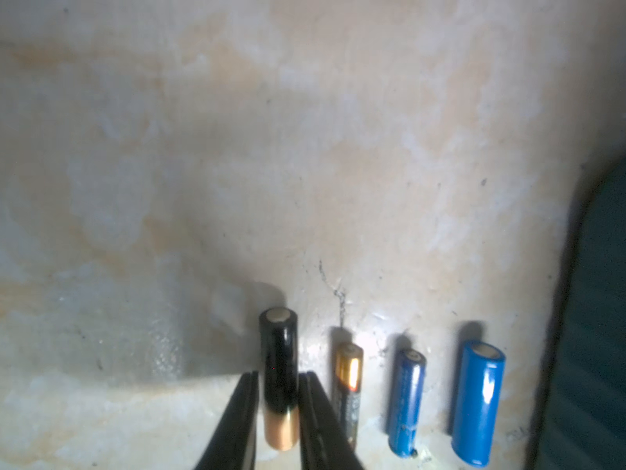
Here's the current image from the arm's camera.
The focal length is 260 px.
The table located at x=285, y=163 sits 9 cm from the camera.
The distance from the point at x=204, y=123 to the point at x=406, y=188 is 7 cm.
The point at x=329, y=156 sits 9 cm from the camera.
The depth at the point at x=204, y=123 is 8 cm.
